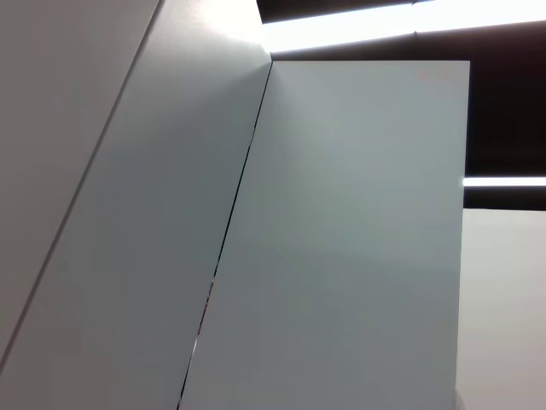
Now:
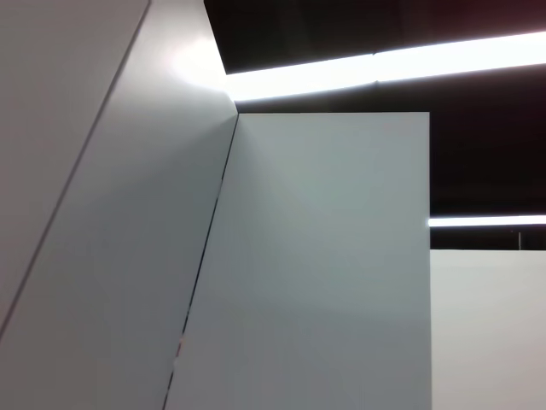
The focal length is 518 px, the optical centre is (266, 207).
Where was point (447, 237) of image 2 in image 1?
[484, 197]
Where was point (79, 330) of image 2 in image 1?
[117, 266]
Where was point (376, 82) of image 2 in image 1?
[415, 33]
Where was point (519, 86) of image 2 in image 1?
out of view
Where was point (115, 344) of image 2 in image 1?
[151, 282]
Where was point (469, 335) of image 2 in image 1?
[499, 293]
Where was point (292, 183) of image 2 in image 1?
[324, 133]
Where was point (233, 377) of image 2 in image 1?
[262, 319]
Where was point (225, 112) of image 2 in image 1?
[259, 59]
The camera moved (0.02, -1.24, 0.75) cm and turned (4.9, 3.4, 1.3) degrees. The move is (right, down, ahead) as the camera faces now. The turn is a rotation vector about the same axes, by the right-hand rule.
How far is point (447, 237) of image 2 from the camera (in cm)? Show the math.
Same point in image 1: (484, 197)
Lens distortion: small
Corrected for the turn = (484, 197) rotated by (-4.9, -3.4, -1.3) degrees = (449, 237)
Shift in x = 449 − 447 = 2 px, too small to triangulate
Depth ≈ 469.2 cm
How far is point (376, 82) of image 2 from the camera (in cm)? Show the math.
Same point in image 1: (415, 33)
Lens distortion: small
Corrected for the turn = (415, 33) rotated by (-4.9, -3.4, -1.3) degrees = (376, 80)
Shift in y = 80 − 82 = -2 px, too small to triangulate
Depth ≈ 332.6 cm
